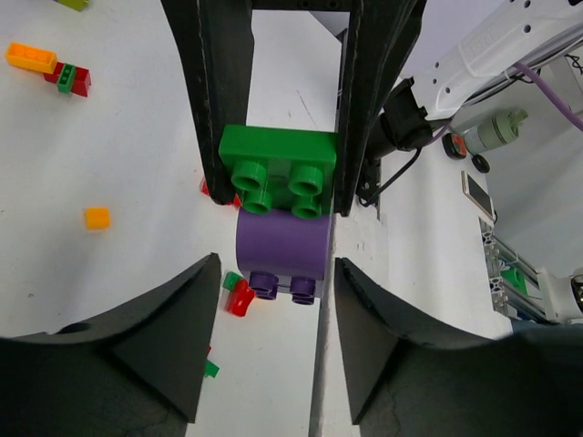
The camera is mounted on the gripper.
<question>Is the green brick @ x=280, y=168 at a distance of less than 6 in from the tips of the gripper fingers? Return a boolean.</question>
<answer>true</answer>
